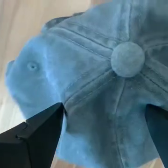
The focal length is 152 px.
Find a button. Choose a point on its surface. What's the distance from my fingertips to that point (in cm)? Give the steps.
Where the fingertips would meet: at (108, 111), depth ≈ 11.0 cm
Button: at (128, 59), depth ≈ 9.5 cm
Ahead = object depth - fingertip depth = 9.5 - 11.0 = -1.5 cm
Right of the fingertips ≈ 1.1 cm
Down from the fingertips ≈ -3.5 cm
Distance = √(ahead² + right² + down²) = √((-1.5)² + 1.1² + (-3.5)²) = 4.0 cm
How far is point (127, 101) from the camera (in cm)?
10.4
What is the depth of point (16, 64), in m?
0.115
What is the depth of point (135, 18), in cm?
9.6
